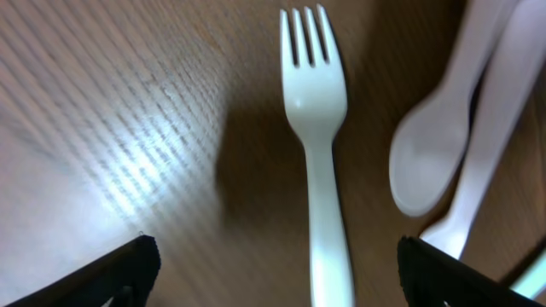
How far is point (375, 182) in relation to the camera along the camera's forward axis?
0.445 ft

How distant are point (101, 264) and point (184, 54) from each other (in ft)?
0.272

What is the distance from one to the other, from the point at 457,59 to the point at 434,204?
70mm

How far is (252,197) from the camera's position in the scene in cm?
13.4

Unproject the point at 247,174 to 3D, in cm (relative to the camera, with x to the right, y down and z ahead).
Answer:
(-1.3, 1.0, 13.1)

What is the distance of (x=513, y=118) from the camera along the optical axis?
13.0 cm

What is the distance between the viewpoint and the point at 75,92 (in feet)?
0.381

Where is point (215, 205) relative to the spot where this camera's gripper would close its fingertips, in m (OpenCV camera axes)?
(-0.028, -0.009, 0.039)

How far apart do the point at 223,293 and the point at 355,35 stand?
0.471 ft

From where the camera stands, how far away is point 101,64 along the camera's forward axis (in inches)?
4.47

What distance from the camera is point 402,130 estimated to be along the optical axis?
0.128 m

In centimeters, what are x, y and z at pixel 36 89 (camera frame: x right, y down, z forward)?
(-10.0, -2.7, 11.5)

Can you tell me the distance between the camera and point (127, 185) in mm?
129

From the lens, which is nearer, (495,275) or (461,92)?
(461,92)

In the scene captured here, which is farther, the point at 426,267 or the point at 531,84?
the point at 531,84

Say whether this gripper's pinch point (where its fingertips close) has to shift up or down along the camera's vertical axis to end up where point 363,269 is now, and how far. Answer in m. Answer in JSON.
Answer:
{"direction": "down", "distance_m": 0.029}

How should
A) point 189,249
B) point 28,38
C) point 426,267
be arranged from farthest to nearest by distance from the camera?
1. point 189,249
2. point 28,38
3. point 426,267

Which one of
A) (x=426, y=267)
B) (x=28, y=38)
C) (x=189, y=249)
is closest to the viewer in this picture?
(x=426, y=267)

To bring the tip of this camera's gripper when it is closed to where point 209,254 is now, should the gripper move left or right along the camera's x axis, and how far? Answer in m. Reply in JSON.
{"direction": "left", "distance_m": 0.032}

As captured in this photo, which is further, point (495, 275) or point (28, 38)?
point (495, 275)

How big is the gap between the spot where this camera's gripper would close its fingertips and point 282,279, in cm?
6.4

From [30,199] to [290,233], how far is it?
0.409ft

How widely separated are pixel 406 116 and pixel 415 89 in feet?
0.040

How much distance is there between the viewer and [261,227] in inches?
5.48

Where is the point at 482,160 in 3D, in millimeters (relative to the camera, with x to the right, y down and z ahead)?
(102, 3, 134)

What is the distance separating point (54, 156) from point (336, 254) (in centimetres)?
14.2

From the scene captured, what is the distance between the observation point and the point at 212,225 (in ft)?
0.450
